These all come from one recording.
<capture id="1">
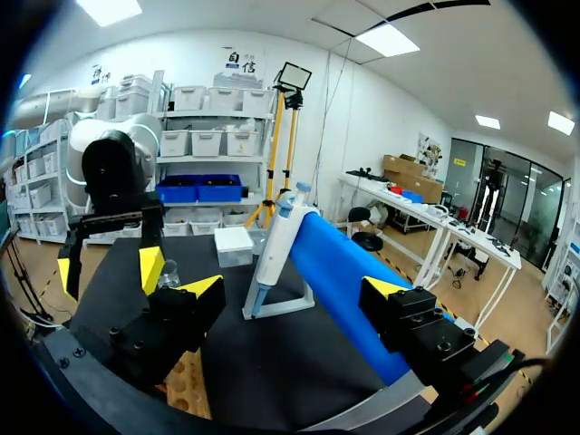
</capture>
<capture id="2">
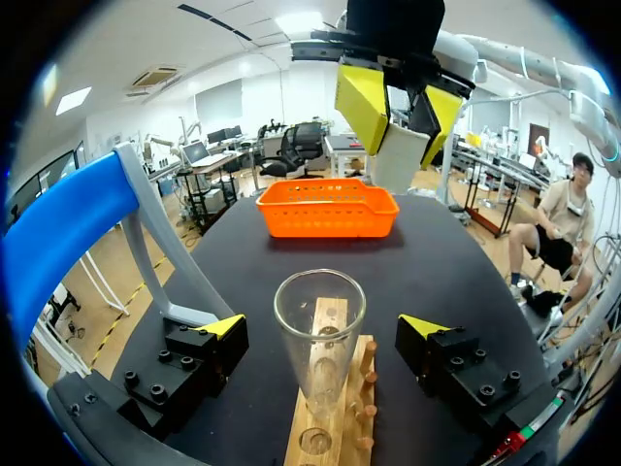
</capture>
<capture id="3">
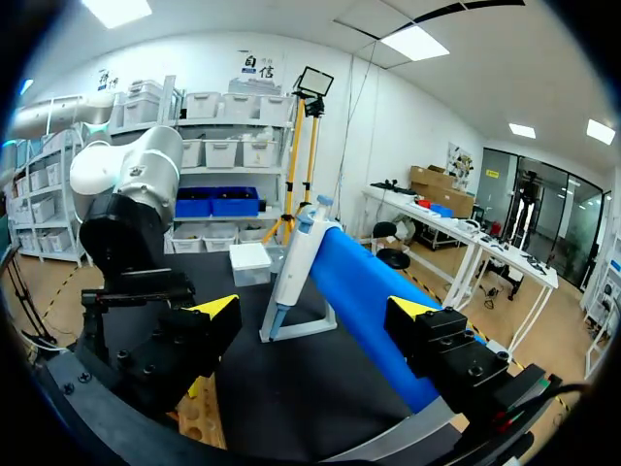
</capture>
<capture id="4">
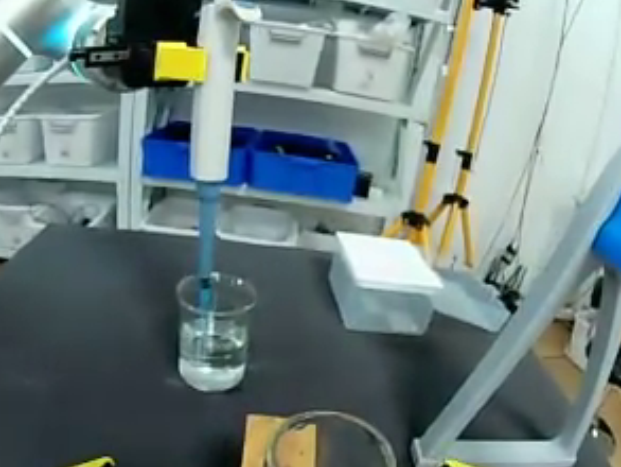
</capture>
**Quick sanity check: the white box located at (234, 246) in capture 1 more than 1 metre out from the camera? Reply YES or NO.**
NO

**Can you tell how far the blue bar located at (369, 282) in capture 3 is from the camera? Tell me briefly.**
Approximately 0.16 metres.

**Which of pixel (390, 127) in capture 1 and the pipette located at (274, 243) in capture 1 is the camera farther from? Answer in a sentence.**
Pixel (390, 127) in capture 1 is further away.

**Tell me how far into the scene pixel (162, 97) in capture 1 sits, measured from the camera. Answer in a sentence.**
The camera is 1.32 metres from pixel (162, 97) in capture 1.

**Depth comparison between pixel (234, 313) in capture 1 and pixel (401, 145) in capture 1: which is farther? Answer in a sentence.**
Pixel (401, 145) in capture 1 is deeper.

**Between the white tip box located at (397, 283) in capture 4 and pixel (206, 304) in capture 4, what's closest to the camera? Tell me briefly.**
Looks like pixel (206, 304) in capture 4.

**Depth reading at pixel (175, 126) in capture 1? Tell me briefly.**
Estimated at 1.66 metres.

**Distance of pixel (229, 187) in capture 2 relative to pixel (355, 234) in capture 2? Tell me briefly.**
Close to 2.52 metres.

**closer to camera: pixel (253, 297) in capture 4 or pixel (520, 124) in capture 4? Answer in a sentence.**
I'd say pixel (253, 297) in capture 4.

